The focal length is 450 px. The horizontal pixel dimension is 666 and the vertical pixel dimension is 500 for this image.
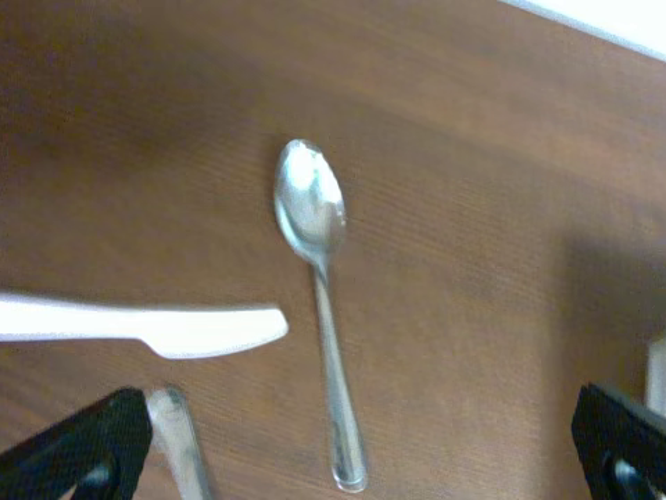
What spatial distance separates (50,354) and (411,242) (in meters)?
0.217

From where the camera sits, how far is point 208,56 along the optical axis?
1.066ft

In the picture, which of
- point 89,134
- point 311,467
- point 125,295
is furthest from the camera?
point 89,134

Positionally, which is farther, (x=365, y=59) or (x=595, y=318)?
(x=365, y=59)

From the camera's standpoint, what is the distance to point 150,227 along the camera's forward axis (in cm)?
28.1

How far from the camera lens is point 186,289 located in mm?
271

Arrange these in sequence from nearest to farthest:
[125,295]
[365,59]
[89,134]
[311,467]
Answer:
[311,467] < [125,295] < [89,134] < [365,59]

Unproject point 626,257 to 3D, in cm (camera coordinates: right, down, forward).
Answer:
(20.7, 0.5, 30.2)

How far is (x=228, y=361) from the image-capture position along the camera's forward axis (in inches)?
10.23

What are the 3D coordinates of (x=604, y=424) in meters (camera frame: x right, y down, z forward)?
(0.051, 0.033, 0.081)

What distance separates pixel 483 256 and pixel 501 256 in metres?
0.013

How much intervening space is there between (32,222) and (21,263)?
0.025 m

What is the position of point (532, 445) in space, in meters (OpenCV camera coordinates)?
(0.119, 0.116, 0.258)

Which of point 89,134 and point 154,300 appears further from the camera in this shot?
point 89,134

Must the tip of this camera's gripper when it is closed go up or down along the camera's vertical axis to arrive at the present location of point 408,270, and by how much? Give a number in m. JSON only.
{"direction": "up", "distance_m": 0.021}

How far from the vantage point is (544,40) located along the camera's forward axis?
0.359m

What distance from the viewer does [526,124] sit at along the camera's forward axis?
330mm

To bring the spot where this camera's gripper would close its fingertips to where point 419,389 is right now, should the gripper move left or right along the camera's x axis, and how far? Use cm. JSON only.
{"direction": "right", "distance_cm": 4.6}

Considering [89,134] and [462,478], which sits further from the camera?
[89,134]

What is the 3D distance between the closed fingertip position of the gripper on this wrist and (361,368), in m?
0.173

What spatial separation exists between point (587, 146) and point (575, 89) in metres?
0.052

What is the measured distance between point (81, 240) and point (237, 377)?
12.3 cm

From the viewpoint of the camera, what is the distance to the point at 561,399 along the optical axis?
268 mm

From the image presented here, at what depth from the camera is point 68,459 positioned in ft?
0.240

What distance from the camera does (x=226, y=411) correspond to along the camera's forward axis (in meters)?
0.251

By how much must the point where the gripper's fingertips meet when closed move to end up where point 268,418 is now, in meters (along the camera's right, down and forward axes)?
(-0.041, 0.059, 0.157)

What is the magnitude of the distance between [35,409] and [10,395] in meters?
0.015
